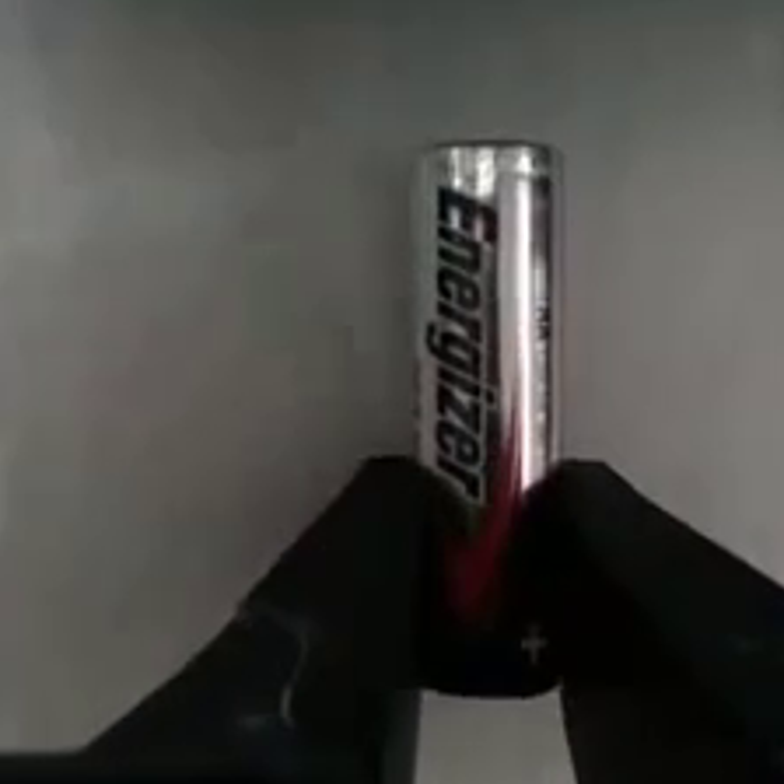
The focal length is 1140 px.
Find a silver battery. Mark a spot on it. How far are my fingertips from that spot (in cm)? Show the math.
Where the fingertips would meet: at (473, 512), depth ≈ 10.9 cm
Silver battery: at (491, 365), depth ≈ 8.8 cm
Ahead = object depth - fingertip depth = 8.8 - 10.9 = -2.1 cm
Right of the fingertips ≈ -0.1 cm
Down from the fingertips ≈ -1.5 cm
Distance = sqrt(ahead^2 + right^2 + down^2) = sqrt((-2.1)^2 + (-0.1)^2 + (-1.5)^2) = 2.6 cm
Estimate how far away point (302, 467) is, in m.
0.093
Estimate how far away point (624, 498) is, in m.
0.094
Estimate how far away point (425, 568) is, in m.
0.092
